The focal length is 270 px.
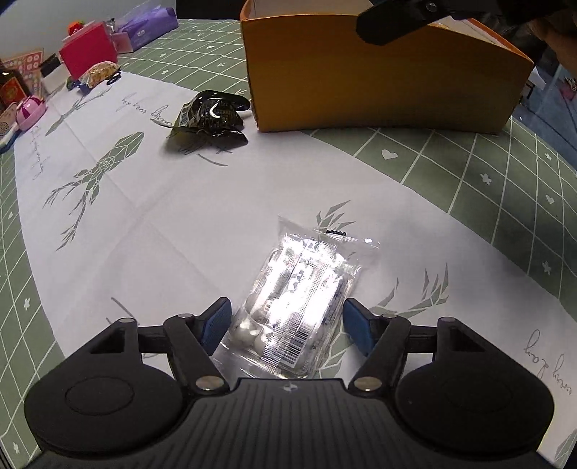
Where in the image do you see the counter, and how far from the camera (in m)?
(144,223), 0.199 m

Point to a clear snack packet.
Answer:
[303,306]

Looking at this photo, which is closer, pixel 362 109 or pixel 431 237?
pixel 431 237

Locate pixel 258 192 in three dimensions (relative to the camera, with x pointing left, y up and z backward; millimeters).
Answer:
(25, 37, -206)

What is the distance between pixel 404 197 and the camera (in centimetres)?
19.7

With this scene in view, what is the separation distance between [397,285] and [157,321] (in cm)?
16.2

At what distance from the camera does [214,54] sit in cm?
35.0

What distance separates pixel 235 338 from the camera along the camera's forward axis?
5.57 inches

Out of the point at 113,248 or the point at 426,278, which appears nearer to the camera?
the point at 426,278

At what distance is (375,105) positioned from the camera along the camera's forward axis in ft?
0.699

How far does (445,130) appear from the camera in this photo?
23.7 centimetres

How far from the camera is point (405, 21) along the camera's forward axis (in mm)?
79

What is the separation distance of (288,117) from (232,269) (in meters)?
0.142

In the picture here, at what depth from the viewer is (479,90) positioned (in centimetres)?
18.5

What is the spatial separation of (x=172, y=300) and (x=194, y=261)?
0.106 ft

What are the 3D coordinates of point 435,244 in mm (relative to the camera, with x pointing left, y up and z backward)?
(-106, -3, -177)

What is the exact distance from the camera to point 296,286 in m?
0.158

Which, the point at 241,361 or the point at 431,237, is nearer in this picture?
the point at 241,361

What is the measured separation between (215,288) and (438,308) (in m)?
0.149
